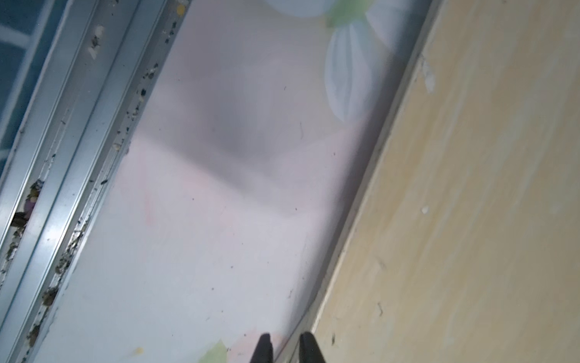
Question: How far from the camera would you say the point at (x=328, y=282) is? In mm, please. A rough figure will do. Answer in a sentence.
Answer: The point at (x=328, y=282) has a depth from the camera of 154 millimetres.

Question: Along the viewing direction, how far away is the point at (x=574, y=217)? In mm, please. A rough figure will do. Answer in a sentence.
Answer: The estimated depth of the point at (x=574, y=217) from the camera is 172 millimetres.

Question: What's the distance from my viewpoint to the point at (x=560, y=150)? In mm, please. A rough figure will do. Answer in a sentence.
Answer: The depth of the point at (x=560, y=150) is 160 millimetres.

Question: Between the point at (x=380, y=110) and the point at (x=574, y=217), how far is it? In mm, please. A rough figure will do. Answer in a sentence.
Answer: The distance from the point at (x=574, y=217) to the point at (x=380, y=110) is 152 millimetres.

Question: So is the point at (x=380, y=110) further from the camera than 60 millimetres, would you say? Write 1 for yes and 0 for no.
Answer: 1

